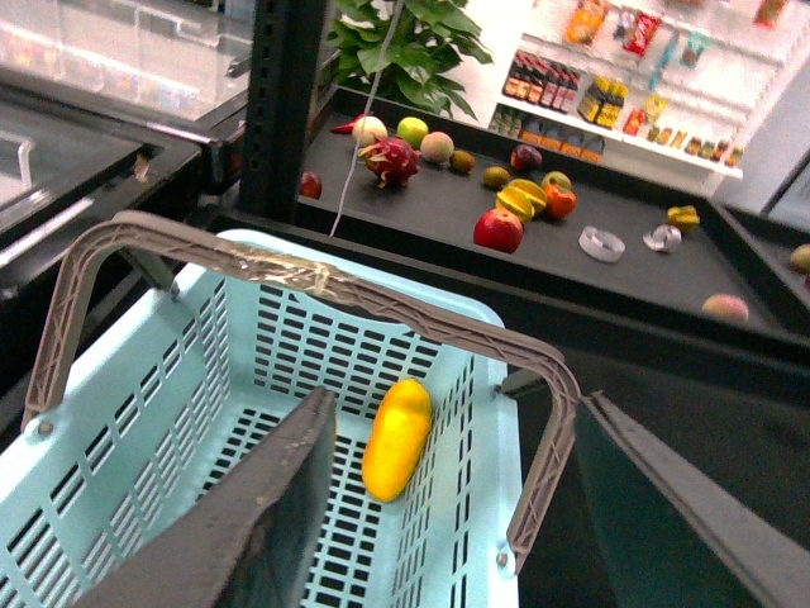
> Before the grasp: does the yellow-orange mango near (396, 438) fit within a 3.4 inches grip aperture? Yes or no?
Yes.
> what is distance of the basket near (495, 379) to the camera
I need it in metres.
0.423 metres.
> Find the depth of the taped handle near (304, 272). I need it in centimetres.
24.6 centimetres.
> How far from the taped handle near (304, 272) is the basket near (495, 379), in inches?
9.0 inches.
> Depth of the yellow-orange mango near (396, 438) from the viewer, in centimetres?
49.0 centimetres.
